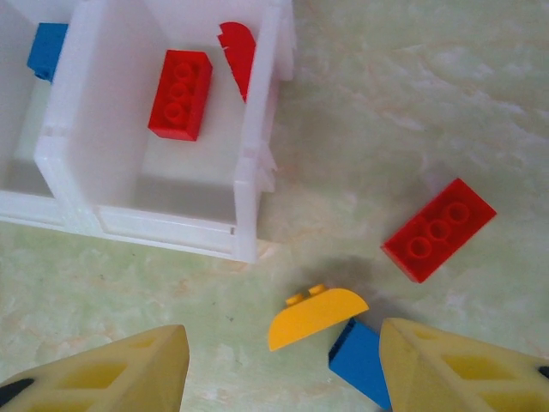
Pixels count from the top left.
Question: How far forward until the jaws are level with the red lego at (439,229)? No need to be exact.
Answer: 114 millimeters

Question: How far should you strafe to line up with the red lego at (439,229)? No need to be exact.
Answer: right: 100 millimeters

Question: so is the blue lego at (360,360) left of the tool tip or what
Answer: no

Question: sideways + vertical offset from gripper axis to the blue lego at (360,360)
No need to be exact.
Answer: right: 46 millimeters, then down: 88 millimeters

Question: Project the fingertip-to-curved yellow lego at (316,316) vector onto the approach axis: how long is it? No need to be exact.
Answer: 83 millimeters

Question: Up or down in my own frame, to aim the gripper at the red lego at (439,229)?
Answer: down

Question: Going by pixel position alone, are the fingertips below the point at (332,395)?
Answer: no

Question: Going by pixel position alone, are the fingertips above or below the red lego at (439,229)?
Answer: below

